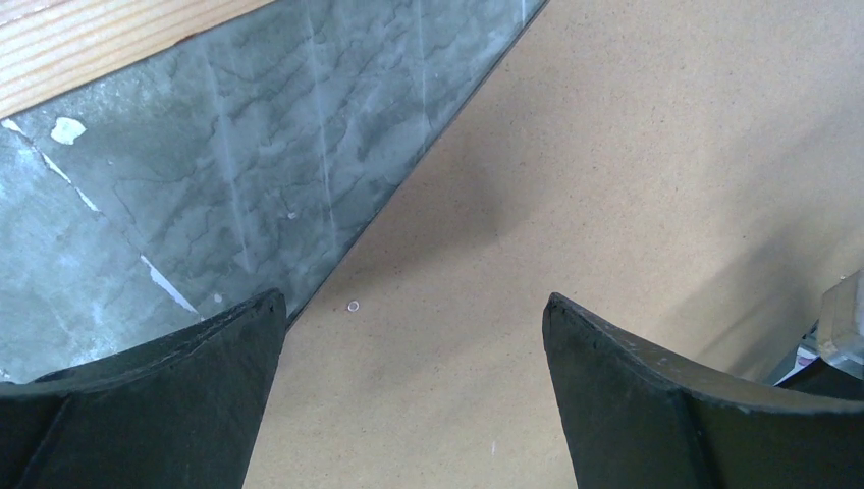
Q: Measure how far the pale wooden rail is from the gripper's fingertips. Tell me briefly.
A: The pale wooden rail sits 11.3 cm from the gripper's fingertips.
